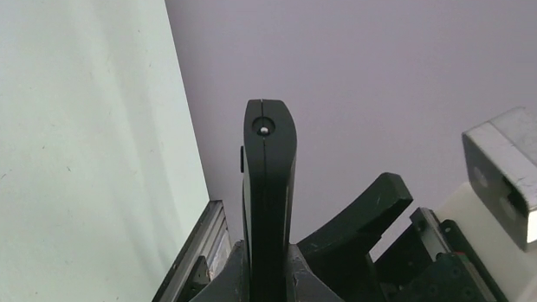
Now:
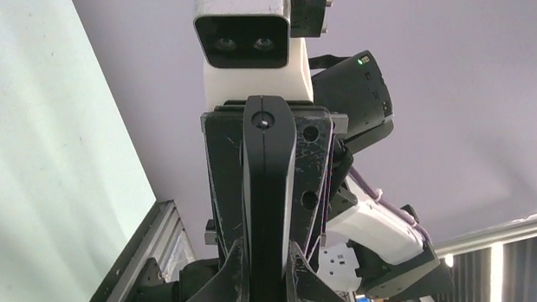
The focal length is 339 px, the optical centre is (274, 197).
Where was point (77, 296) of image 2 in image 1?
[146, 288]
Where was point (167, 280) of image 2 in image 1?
[212, 278]
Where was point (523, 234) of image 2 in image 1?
out of view
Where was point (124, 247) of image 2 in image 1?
[183, 244]
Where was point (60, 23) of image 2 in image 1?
[157, 36]
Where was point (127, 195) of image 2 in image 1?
[189, 196]
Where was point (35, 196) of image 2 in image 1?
[127, 198]
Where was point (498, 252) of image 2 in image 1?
hidden
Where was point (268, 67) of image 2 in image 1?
moved
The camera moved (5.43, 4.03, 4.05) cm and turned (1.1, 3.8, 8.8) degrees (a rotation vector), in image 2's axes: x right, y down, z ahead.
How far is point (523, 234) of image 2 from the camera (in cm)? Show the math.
Same point in image 1: out of view, so can't triangulate
Depth by eye ≈ 84.8 cm
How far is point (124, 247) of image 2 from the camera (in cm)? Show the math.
Same point in image 1: (183, 244)
Lens distortion: small
With the camera's turn undone = (183, 244) rotated by (-1.1, -3.8, -8.8) degrees = (167, 267)
Parallax in x = 167 − 124 = 43 px
Pixels from centre = 167 − 274 = -107 px
Depth = (focal length × move right − pixels from centre × move ahead) ÷ parallax = (339 × 5.43 − (-107) × 4.05) ÷ 43 = (1840.77 − (-433.35)) ÷ 43 = 2274.12 ÷ 43 = 52.9 cm
